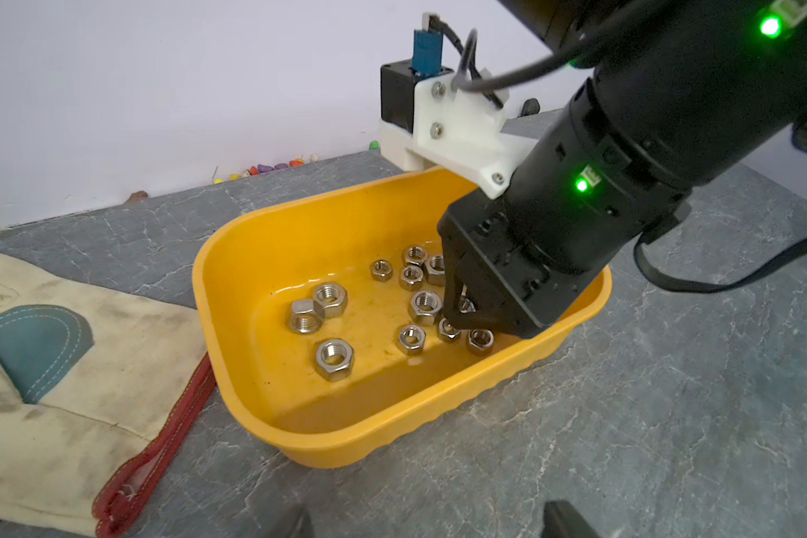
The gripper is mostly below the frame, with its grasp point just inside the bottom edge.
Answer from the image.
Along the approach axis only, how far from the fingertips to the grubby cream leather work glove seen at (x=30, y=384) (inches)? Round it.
Approximately 5 in
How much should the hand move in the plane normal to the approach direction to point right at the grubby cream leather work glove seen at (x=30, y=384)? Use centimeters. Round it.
23 cm left, 5 cm down
